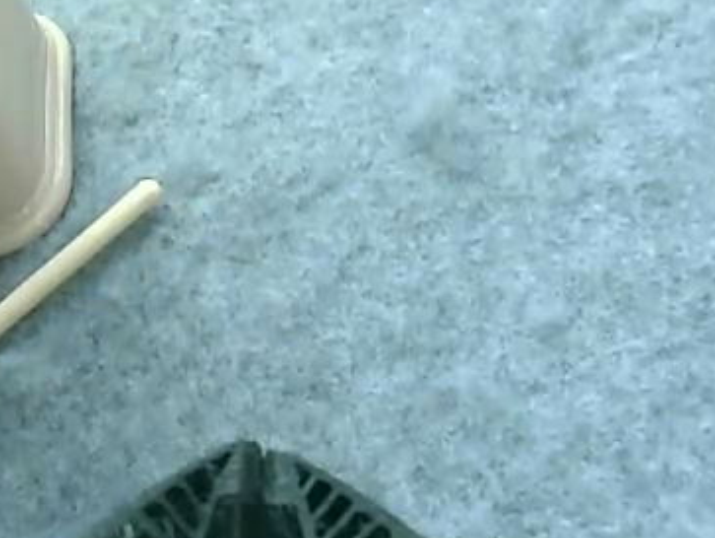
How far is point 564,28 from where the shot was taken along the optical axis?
0.710 feet

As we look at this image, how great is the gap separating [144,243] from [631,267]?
0.106 meters

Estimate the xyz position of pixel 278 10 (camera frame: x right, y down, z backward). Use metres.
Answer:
(-0.020, -0.066, -0.230)

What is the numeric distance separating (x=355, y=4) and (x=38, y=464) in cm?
13.4

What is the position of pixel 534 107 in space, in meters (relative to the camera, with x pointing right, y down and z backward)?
(0.040, -0.037, -0.207)

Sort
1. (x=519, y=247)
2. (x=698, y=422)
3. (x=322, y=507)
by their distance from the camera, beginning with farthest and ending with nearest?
1. (x=519, y=247)
2. (x=698, y=422)
3. (x=322, y=507)

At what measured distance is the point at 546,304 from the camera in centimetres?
18.4

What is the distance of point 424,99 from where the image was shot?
21.1 cm

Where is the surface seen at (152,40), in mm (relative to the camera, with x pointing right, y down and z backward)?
(-53, -59, -231)

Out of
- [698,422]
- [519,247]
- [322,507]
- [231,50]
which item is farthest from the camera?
[231,50]

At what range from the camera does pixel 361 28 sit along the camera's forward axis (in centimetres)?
22.4

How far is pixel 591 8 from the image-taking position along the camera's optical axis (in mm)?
218

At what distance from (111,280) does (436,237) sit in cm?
7.3

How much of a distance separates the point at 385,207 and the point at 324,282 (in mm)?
22

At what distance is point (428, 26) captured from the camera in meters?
0.222

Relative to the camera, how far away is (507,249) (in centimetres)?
19.0

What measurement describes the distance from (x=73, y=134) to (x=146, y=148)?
2.0cm

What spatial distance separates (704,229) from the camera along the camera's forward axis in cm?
18.8

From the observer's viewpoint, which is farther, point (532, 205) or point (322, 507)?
point (532, 205)

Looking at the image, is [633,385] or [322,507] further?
[633,385]

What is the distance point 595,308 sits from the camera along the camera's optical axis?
182 millimetres

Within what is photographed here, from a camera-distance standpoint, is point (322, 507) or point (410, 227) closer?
point (322, 507)

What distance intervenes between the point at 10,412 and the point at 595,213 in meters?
0.132
